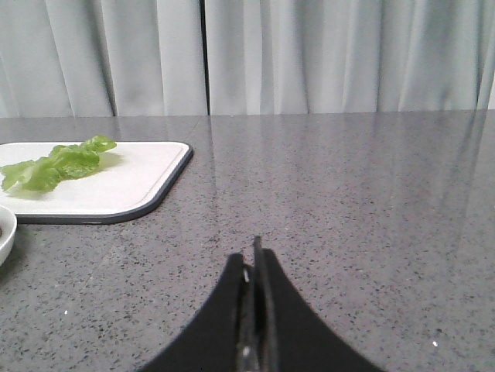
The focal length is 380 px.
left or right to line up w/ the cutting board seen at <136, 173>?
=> Left
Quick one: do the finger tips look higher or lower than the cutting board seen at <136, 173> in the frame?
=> Lower
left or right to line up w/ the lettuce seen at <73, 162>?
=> Left
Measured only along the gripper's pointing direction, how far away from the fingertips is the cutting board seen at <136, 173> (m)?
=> 0.331 metres
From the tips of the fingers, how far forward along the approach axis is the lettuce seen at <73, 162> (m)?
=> 0.342 metres
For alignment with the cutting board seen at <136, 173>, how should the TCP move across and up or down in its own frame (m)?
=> Left by 0.136 metres / down by 0.086 metres
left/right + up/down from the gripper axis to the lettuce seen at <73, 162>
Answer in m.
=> Left by 0.214 metres / down by 0.075 metres
